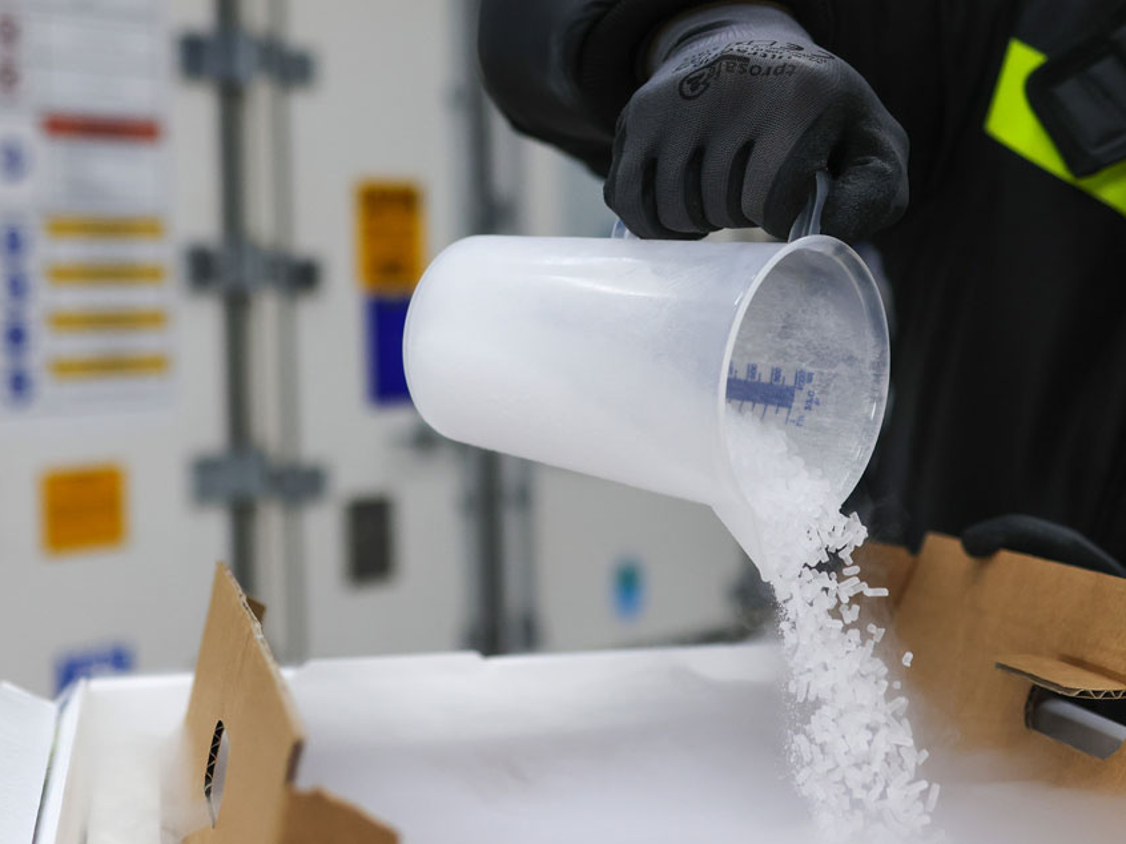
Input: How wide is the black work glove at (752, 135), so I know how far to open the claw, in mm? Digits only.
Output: 120
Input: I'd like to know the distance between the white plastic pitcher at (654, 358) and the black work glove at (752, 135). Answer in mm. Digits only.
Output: 103
